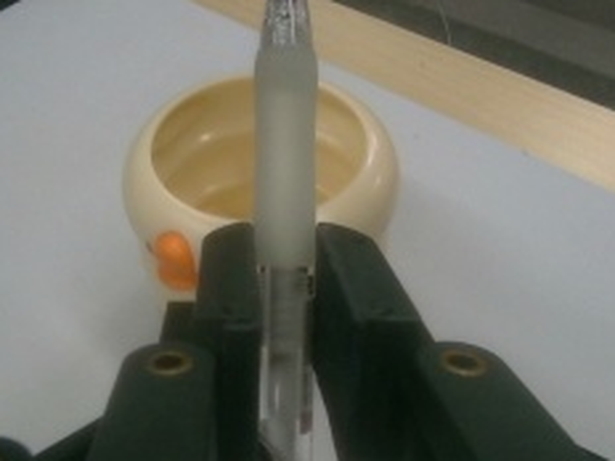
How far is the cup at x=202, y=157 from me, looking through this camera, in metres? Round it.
0.25 m.
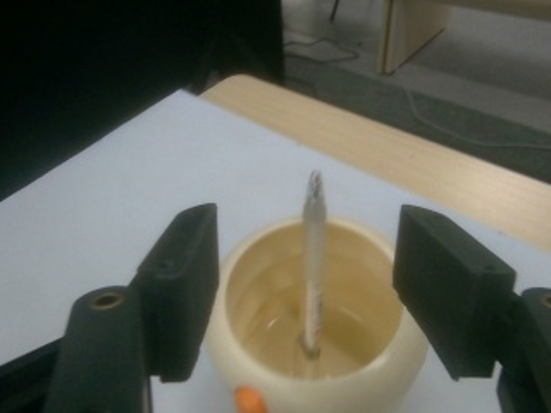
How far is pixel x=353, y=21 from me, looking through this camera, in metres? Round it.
2.06 m.
